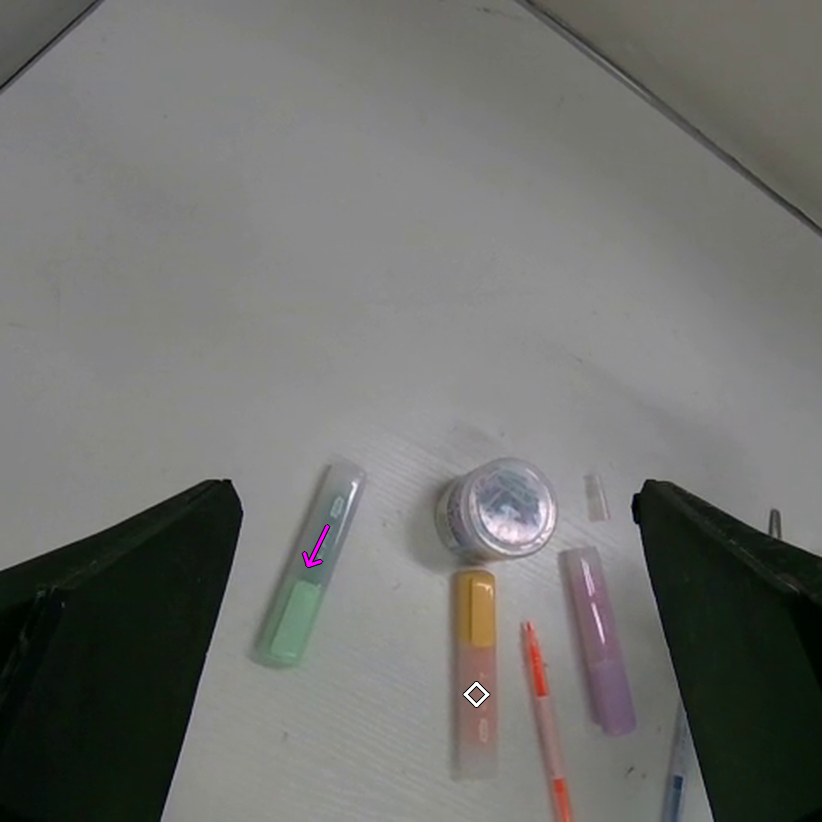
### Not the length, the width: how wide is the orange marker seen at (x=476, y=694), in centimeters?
That'd be about 2.5 centimetres.

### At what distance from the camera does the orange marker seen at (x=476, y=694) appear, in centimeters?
Estimated at 39.2 centimetres.

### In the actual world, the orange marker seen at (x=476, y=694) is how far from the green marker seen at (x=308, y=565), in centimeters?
Just about 12.4 centimetres.

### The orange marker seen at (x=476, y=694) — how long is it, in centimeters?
Looks like 12.0 centimetres.

